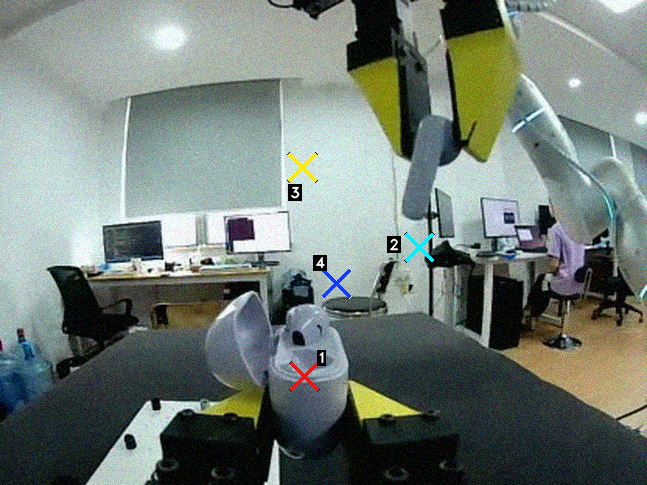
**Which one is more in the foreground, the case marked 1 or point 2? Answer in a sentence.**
In the comparison between the case marked 1 and point 2, the closer to the camera is the case marked 1.

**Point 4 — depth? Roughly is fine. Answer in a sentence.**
Relative to the camera, point 4 sits at a depth of 282 cm.

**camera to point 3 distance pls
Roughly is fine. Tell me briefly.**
The camera sees point 3 at a depth of 282 cm.

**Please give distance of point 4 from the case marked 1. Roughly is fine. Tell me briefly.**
From point 4 to the case marked 1 it is 275 cm.

